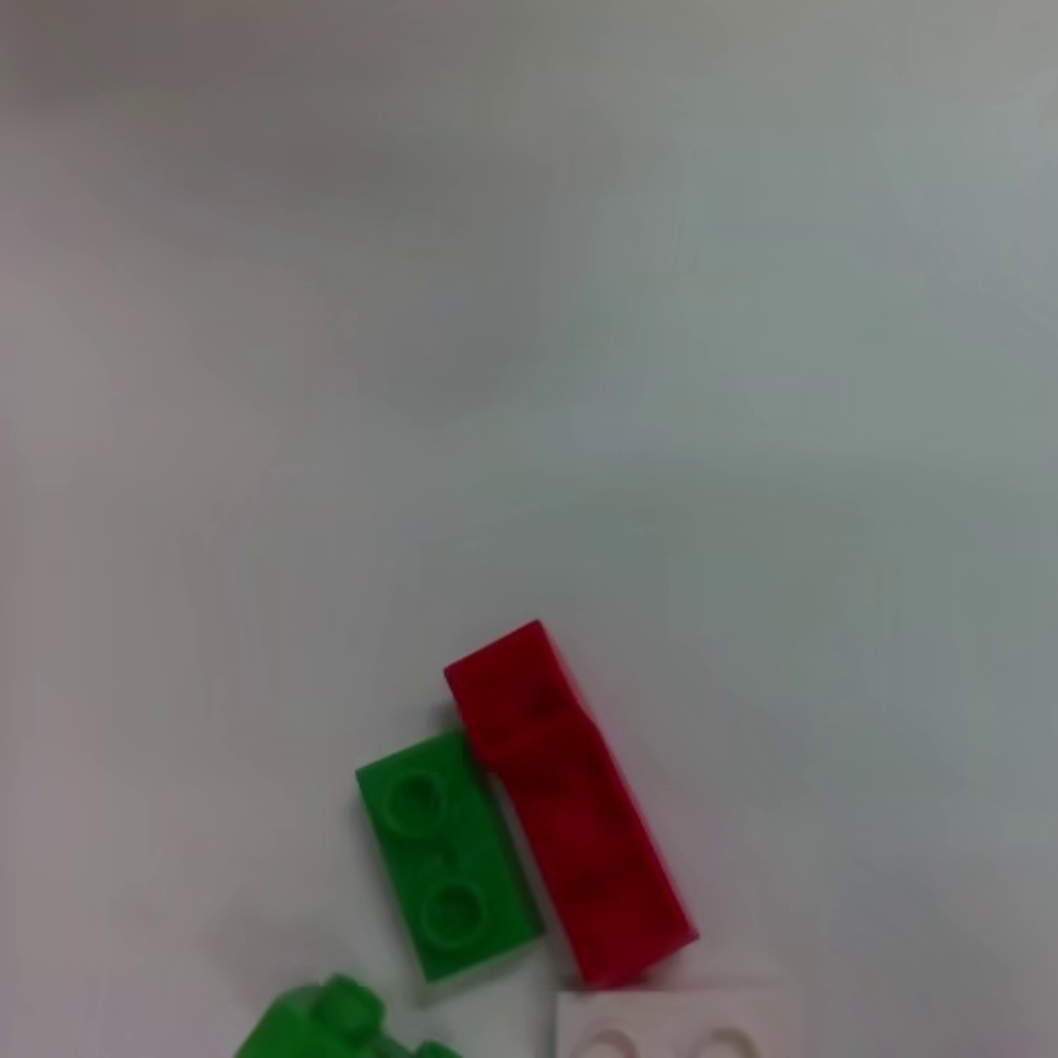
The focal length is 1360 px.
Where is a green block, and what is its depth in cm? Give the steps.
Pixel: (447, 860)
Endpoints: (406, 749), (489, 964)
Size in the image = √((489 − 406)² + (964 − 749)²) = 230 px
True size ≈ 3.0 cm
Depth = focal length × true size / size in the image = 1360 × 3.0 / 230 = 17.7 cm
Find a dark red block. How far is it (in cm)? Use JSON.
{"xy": [568, 835], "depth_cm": 18.2}
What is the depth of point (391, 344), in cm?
20.3
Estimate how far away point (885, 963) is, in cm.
18.6
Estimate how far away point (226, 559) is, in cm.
19.9
